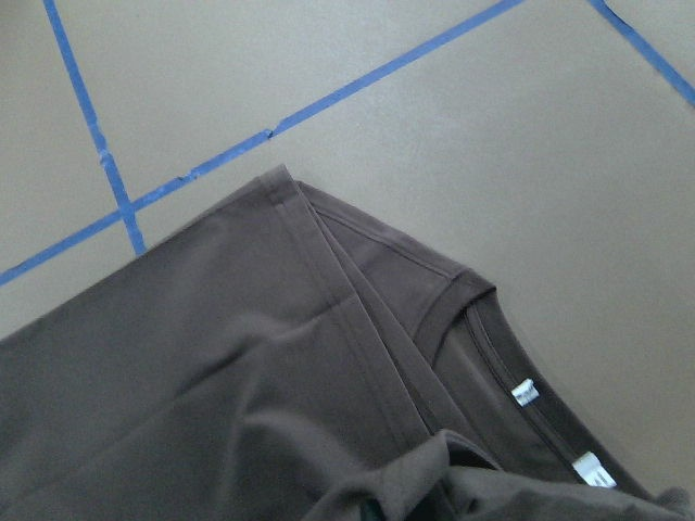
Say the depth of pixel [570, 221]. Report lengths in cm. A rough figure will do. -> 33 cm
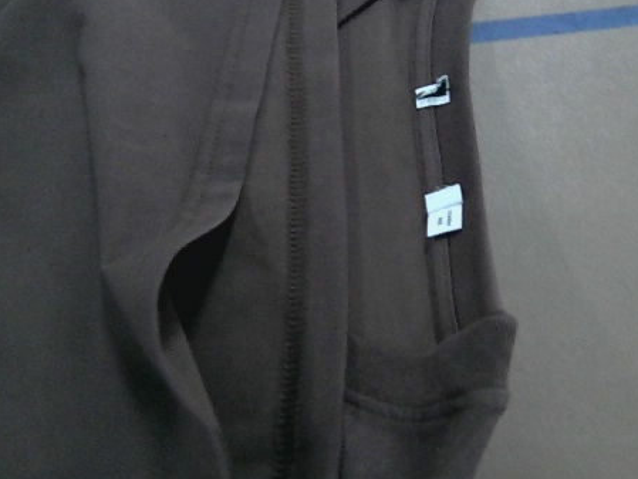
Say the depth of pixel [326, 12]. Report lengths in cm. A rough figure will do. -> 27 cm
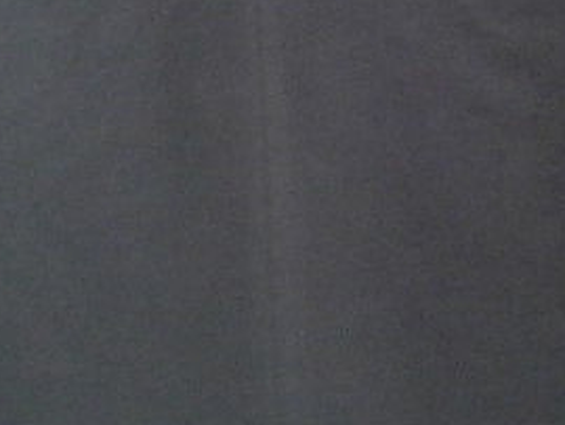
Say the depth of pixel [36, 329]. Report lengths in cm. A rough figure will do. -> 34 cm
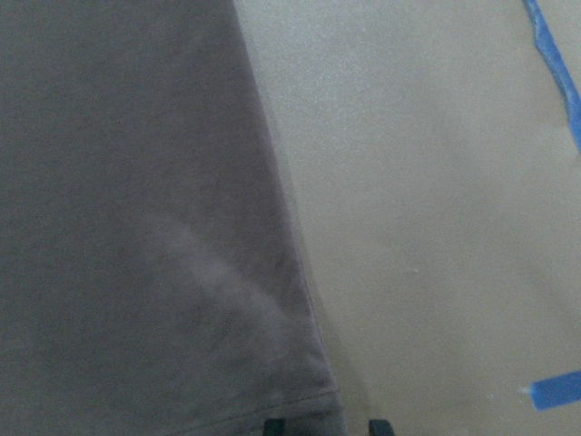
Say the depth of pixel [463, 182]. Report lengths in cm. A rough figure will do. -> 18 cm
